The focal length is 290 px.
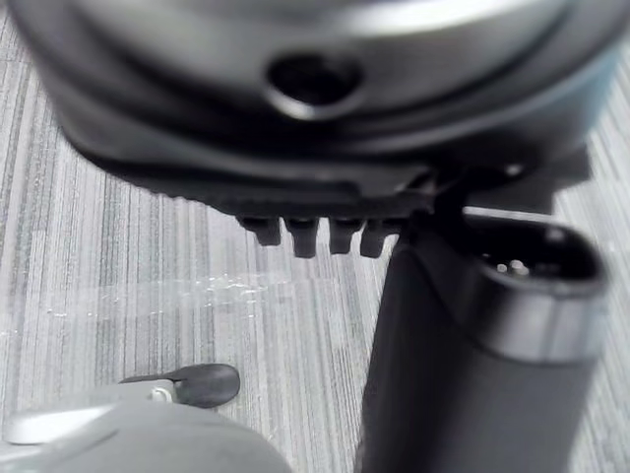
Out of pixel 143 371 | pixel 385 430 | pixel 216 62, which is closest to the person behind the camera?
pixel 216 62

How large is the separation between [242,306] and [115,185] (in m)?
0.326

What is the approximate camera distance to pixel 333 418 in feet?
1.840

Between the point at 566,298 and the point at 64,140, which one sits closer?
the point at 566,298

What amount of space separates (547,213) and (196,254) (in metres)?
0.564

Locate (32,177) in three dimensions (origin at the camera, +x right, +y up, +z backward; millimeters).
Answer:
(-524, 139, -512)

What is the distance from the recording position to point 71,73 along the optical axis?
0.039 m

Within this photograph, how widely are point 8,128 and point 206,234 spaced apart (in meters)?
0.397

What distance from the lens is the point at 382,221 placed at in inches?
3.06

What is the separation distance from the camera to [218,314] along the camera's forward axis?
1.779 ft

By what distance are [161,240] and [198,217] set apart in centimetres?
7.7

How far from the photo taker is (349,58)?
40 millimetres

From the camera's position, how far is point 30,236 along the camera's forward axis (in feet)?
1.629

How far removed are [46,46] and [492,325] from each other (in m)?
0.076

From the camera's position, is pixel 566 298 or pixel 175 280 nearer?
pixel 566 298

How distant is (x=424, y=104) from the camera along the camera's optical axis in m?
0.043

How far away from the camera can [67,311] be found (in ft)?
1.614

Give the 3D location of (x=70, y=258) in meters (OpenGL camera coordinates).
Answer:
(-0.447, -0.005, -0.506)

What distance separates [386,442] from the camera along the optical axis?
0.066 meters

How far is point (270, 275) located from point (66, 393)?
0.376m

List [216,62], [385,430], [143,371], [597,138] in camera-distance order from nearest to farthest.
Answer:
[216,62], [385,430], [143,371], [597,138]

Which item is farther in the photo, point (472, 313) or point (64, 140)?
point (64, 140)

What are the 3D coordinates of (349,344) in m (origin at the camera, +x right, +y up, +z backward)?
(0.044, -0.181, -0.594)
